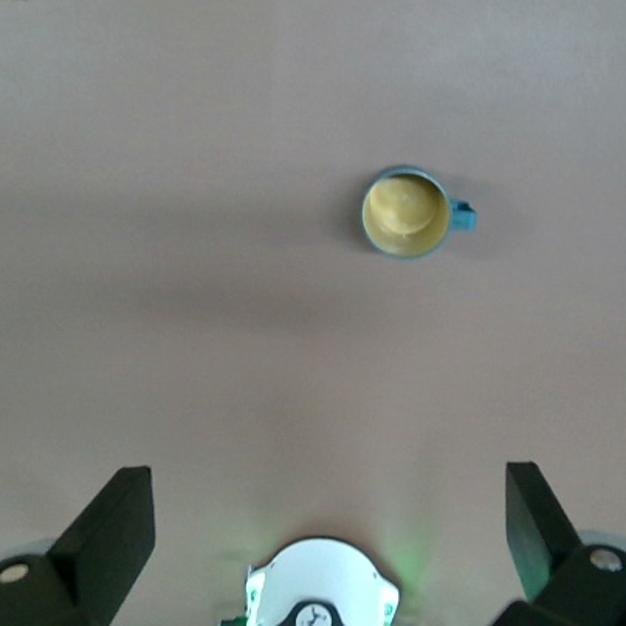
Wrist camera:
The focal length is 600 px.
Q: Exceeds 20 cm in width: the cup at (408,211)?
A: No.
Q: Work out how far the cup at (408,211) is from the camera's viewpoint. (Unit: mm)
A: Around 625 mm.
